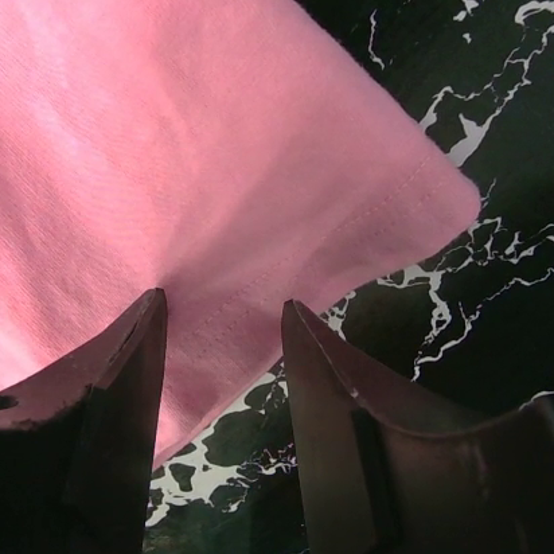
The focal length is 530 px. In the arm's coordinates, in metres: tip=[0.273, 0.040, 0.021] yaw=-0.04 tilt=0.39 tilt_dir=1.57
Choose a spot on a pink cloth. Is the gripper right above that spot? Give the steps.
Pink cloth: at (61, 114)
Going straight down, the gripper lands at: (219, 302)
Error right in the picture ≈ -0.038 m
Error up in the picture ≈ 0.056 m
Picture right, in the arm's axes = (cos(yaw), sin(yaw)) = (cos(-0.04), sin(-0.04)) = (0.999, -0.040)
Picture up, in the arm's axes = (-sin(yaw), cos(yaw)) = (0.040, 0.999)
Move = error right * picture right + error up * picture up = -0.038 * (0.999, -0.040) + 0.056 * (0.040, 0.999) = (-0.036, 0.057) m
Target = tip + move = (0.273, 0.040) + (-0.036, 0.057) = (0.237, 0.097) m
Distance to move = sqrt((-0.036)^2 + 0.057^2) = 0.067 m
Lined up (within 0.02 m)? 0.067 >= 0.02, so no
